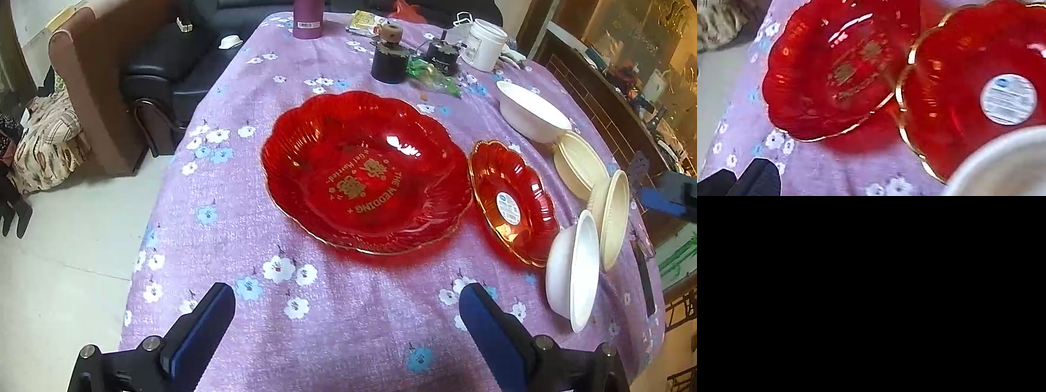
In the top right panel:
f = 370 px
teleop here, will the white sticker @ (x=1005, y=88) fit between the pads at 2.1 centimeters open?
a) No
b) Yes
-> a
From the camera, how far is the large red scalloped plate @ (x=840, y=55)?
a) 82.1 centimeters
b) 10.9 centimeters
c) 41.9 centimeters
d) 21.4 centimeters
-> c
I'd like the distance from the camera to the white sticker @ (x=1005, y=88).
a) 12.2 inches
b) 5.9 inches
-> a
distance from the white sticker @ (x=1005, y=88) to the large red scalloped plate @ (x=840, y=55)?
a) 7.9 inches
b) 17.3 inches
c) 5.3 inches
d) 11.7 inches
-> a
